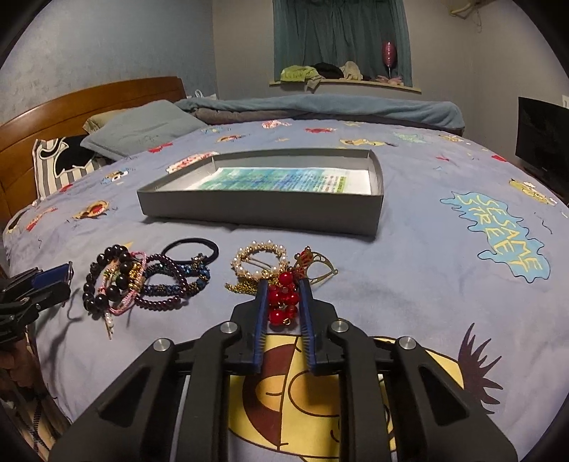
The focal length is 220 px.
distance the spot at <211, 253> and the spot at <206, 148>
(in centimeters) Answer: Close to 57.7 cm.
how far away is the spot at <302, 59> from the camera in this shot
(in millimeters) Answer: Maybe 2135 mm.
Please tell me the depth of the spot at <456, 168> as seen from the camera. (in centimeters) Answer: Approximately 32.2 cm.
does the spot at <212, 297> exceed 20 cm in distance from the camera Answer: nope
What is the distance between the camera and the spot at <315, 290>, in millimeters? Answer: Estimated at 135 mm.
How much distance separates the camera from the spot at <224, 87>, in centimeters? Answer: Depth: 212.3 cm.
